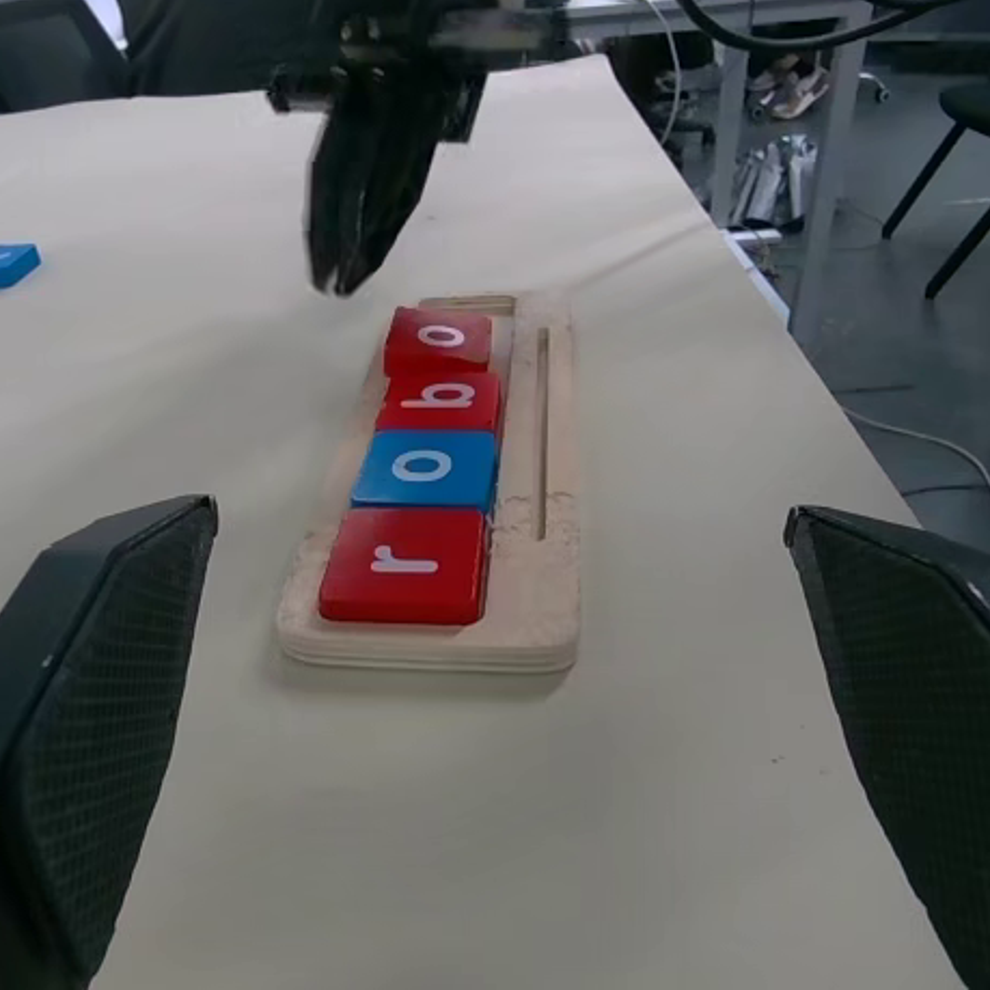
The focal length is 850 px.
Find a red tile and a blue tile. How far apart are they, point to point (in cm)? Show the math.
Red tile: pixel (406, 564), depth: about 17.3 cm
Blue tile: pixel (415, 471), depth: about 20.0 cm
Offset across the image: about 1.9 cm
Depth offset = 20.0 - 17.3 = 2.7 cm
Straight-line distance = sqrt(offset across the image^2 + depth offset^2) = sqrt(1.9^2 + 2.7^2) = 3.3 cm
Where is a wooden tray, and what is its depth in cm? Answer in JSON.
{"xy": [525, 633], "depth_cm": 16.1}
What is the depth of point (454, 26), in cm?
24.2
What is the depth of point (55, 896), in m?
0.06
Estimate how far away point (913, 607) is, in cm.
7.7
